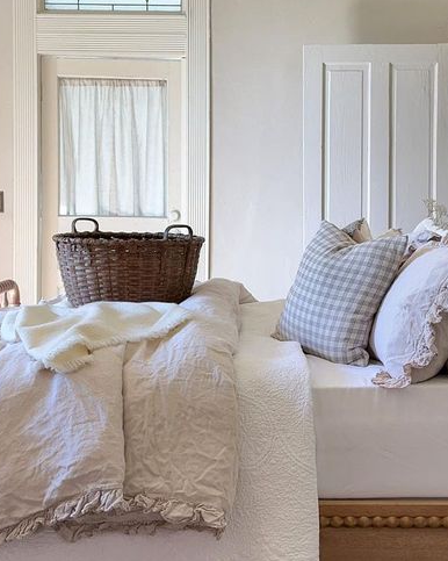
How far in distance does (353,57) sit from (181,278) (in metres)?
2.27

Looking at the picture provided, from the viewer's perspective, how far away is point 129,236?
3.07m

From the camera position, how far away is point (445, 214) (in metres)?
4.65

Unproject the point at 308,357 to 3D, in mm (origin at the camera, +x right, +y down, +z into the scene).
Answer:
(231, 208, 2390)

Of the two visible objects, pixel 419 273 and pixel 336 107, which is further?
pixel 336 107

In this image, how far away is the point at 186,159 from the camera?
4.96 meters

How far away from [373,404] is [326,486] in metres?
0.22

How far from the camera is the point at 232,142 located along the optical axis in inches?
194

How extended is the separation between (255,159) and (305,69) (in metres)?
0.59

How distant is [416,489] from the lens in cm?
204

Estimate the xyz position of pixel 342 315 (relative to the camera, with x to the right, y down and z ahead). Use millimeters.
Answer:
(317, 92, 2315)

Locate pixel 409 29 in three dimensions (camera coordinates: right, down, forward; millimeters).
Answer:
(1029, -1394, 4757)

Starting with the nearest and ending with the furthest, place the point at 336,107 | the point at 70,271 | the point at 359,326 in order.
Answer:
the point at 359,326 → the point at 70,271 → the point at 336,107

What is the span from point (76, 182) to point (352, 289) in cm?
305

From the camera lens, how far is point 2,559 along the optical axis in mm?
2021

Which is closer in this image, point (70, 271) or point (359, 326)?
point (359, 326)

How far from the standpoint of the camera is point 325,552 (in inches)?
79.6

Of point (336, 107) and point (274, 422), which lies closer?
point (274, 422)

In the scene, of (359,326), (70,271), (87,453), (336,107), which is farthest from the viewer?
(336,107)

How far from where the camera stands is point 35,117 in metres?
4.96

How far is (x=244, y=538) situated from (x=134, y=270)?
102 cm

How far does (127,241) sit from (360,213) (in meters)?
2.25

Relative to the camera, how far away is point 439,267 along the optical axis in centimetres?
207
